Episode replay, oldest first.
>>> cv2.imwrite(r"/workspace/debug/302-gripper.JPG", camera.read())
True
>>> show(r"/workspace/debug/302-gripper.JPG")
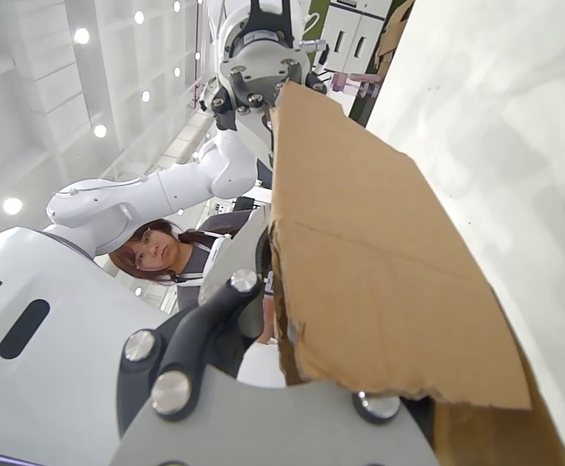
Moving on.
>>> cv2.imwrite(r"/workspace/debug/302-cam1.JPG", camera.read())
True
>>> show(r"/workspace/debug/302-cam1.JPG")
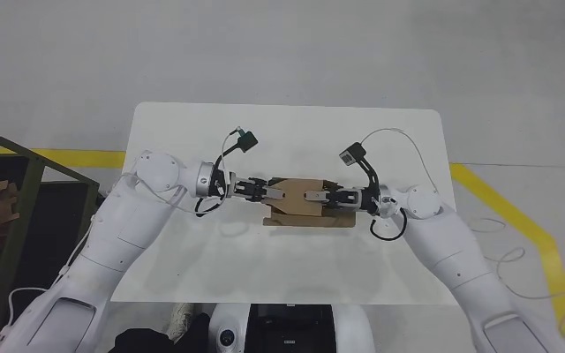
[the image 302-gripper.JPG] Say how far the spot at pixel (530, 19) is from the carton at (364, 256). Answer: The distance is about 0.29 metres.
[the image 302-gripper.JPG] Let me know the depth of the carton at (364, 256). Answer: The camera is 0.08 metres from the carton at (364, 256).
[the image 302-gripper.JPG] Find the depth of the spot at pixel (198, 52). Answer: Depth: 6.08 metres.
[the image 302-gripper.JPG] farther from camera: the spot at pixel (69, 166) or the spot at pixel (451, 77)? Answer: Farther: the spot at pixel (69, 166)
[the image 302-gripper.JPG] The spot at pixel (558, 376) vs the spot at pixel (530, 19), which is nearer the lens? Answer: It's the spot at pixel (558, 376).
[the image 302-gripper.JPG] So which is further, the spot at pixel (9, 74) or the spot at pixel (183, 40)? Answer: I think the spot at pixel (183, 40).
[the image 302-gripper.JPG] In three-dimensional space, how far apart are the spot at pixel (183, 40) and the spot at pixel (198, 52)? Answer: Just about 0.42 metres.
